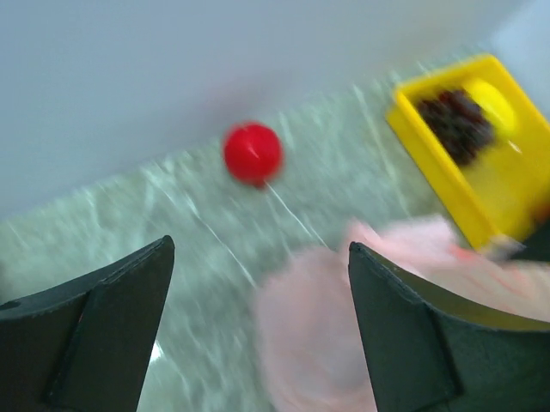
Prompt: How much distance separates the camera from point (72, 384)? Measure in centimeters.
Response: Approximately 7.8 cm.

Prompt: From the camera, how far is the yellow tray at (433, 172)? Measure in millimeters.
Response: About 508 mm.

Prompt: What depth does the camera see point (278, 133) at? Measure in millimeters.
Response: Its depth is about 488 mm.

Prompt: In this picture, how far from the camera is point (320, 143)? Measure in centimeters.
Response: Close to 50.1 cm.

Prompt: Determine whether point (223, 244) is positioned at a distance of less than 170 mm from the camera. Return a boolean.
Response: false

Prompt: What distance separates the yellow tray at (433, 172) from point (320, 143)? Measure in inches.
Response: That's roughly 7.0 in.

